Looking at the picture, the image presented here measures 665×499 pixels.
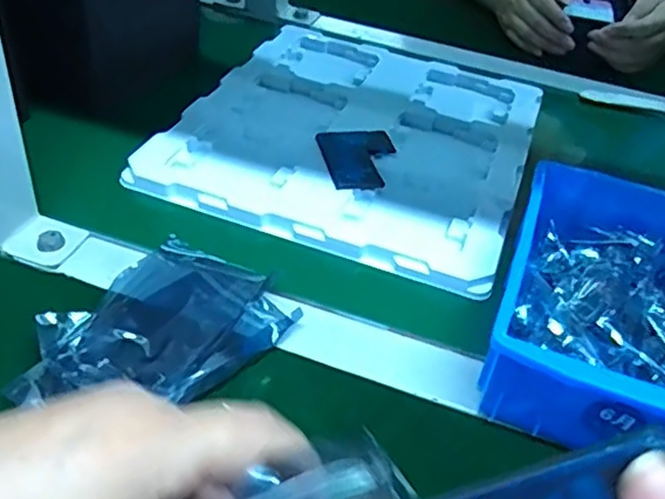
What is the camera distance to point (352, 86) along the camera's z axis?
65.0 centimetres

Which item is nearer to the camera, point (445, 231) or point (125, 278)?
point (125, 278)

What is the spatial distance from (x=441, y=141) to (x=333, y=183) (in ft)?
0.441

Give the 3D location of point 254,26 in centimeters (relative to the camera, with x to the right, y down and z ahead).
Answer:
(-9.0, -25.8, 78.6)

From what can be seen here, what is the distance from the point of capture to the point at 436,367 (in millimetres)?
405

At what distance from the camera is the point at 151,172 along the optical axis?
1.673 feet

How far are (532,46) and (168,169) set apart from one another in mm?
472

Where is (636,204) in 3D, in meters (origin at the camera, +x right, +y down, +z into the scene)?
(0.208, -0.031, 0.465)

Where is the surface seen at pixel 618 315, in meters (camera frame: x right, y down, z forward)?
(0.165, 0.038, 0.391)

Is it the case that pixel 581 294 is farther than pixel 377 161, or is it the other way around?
pixel 377 161

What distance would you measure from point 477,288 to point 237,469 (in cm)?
28.1

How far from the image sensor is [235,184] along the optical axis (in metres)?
0.516

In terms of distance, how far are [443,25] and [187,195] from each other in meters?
0.646

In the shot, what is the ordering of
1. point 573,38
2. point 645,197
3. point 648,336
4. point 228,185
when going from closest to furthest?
point 648,336 → point 645,197 → point 228,185 → point 573,38

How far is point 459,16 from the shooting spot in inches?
39.16

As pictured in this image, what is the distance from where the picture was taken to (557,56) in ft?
2.519

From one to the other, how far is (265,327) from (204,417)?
7.60 inches

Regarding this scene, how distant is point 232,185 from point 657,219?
11.89 inches

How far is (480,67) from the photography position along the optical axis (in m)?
0.714

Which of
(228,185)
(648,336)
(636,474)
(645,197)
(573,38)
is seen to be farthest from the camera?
(573,38)

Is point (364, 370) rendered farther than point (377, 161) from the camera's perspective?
No

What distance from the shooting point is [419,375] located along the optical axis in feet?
1.301

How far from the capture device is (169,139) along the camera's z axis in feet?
1.762
